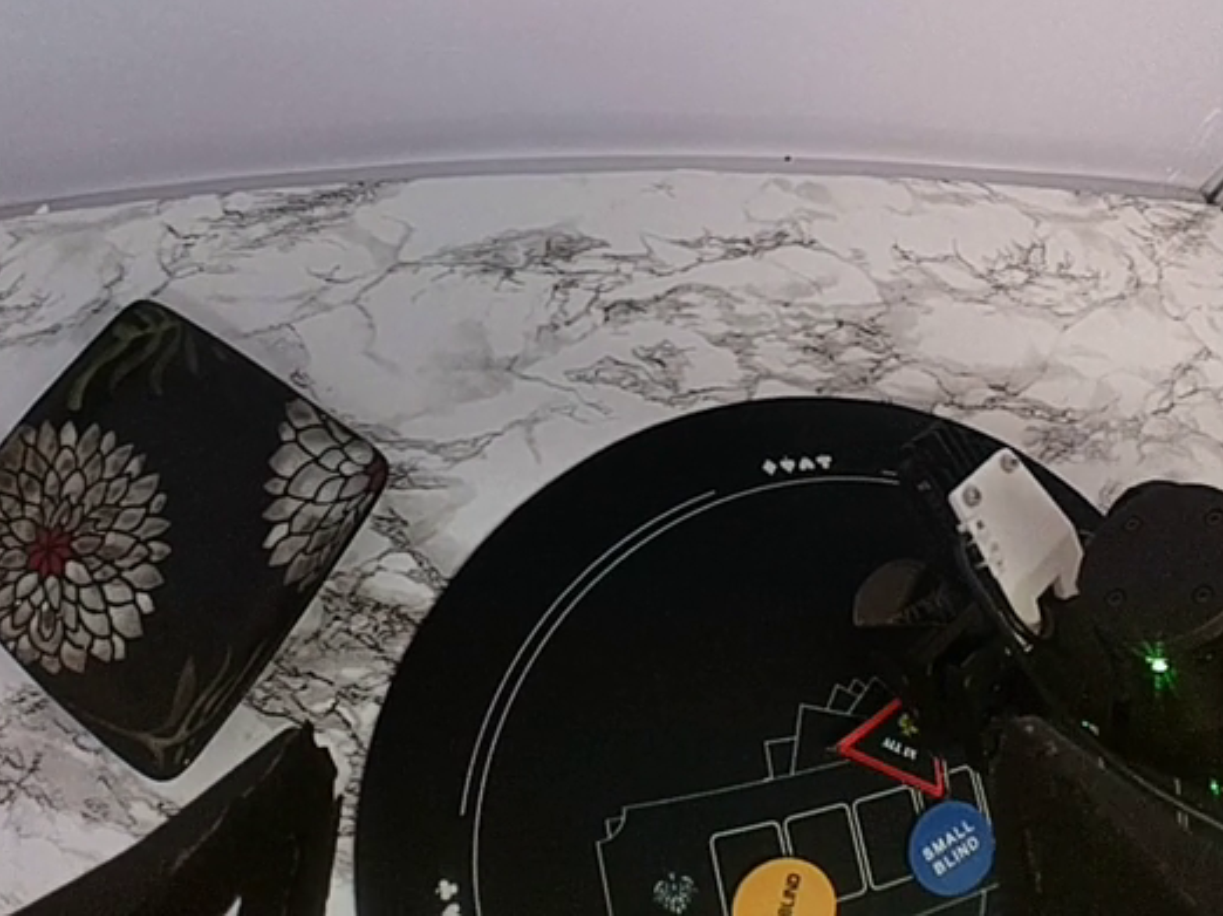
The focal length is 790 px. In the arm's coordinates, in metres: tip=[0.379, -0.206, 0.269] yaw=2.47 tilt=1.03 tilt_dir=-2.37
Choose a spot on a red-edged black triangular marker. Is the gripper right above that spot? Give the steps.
Red-edged black triangular marker: pixel (882, 741)
Going straight down, the gripper lands at: (545, 814)
Offset right in the picture ≈ 0.160 m
Offset up in the picture ≈ 0.032 m
Picture right, in the arm's axes = (cos(yaw), sin(yaw)) = (cos(2.47), sin(2.47)) = (-0.783, 0.622)
Picture up, in the arm's axes = (-sin(yaw), cos(yaw)) = (-0.622, -0.783)
Move = offset right × picture right + offset up × picture up = 0.160 × (-0.783, 0.622) + 0.032 × (-0.622, -0.783) = (-0.145, 0.074) m
New position = tip + move = (0.379, -0.206) + (-0.145, 0.074) = (0.234, -0.132) m
Length of the move = √((-0.145)² + 0.074²) = 0.163 m
Lined up (within 0.02 m)? 0.163 ≥ 0.02, so no
